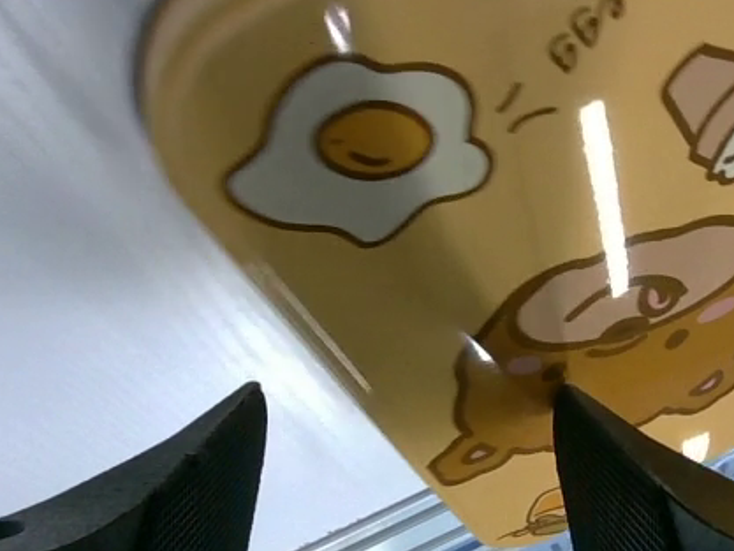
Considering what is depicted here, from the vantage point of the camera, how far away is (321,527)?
0.904 feet

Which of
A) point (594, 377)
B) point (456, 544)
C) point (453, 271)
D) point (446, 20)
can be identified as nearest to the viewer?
point (446, 20)

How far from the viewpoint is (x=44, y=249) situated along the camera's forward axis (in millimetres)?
160

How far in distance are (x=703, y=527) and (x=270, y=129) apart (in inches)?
2.69

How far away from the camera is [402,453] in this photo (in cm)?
14.6

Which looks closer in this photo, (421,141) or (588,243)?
(421,141)

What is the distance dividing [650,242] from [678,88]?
1.20 inches

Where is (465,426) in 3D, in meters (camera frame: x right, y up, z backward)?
(0.021, -0.032, -0.144)

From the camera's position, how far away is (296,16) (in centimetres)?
8.0

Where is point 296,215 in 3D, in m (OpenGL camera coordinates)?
(-0.010, 0.008, -0.097)

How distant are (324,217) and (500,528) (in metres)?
0.12

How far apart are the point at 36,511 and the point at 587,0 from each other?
0.09m

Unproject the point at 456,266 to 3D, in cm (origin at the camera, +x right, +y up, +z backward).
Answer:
(1.5, 0.1, -11.2)

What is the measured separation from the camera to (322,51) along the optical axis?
83 millimetres

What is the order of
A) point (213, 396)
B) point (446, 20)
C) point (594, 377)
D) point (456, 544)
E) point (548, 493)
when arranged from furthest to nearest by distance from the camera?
point (456, 544) → point (213, 396) → point (548, 493) → point (594, 377) → point (446, 20)

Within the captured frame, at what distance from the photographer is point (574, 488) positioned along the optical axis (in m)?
0.13

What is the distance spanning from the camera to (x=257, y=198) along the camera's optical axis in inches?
3.68

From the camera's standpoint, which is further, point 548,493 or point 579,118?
point 548,493

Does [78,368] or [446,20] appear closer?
[446,20]

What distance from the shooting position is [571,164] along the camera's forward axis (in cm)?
10.3

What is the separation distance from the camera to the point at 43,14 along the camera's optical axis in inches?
5.09

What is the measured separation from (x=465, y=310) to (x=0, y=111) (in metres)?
0.10
